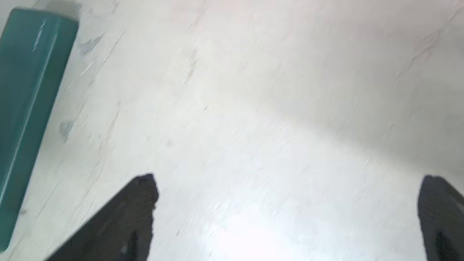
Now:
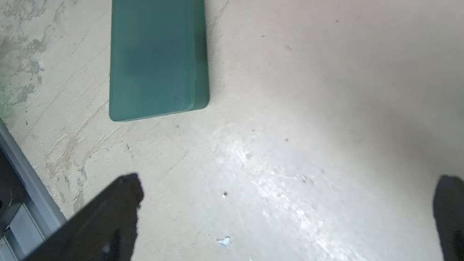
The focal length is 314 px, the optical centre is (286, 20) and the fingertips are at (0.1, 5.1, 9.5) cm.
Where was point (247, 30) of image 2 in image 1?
[135, 136]
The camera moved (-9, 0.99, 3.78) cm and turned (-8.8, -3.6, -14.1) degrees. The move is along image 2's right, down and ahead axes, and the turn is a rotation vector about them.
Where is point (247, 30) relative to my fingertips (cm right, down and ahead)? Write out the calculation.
Same point in image 1: (135, 136)
Lens distortion: small
Without the rotation = (135, 136) rotated by (8.8, 3.6, 14.1) degrees = (147, 47)
Disparity in x = 147 − 247 = -100 px
Pixels from centre = 147 − 286 = -139 px
Depth = (focal length × move right − pixels from centre × move ahead) ÷ disparity = (314 × (-9) − (-139) × 3.78) ÷ (-100) = (-2826 − (-525.42)) ÷ (-100) = -2300.58 ÷ (-100) = 23.0 cm
Right of the camera = (x − centre x) × depth ÷ focal length = (247 − 286) × 23.0 ÷ 314 = -2.9 cm
Down from the camera = (y − centre y) × depth ÷ focal length = (30 − 20) × 23.0 ÷ 314 = 0.7 cm
From the fingertips = (right, down, depth) − fingertips = (-2.9, 0.7, 23.0) − (0.1, 5.1, 9.5) = (-3.0, -4.4, 13.5) cm
If I closed now, would that point be between the fingertips? no
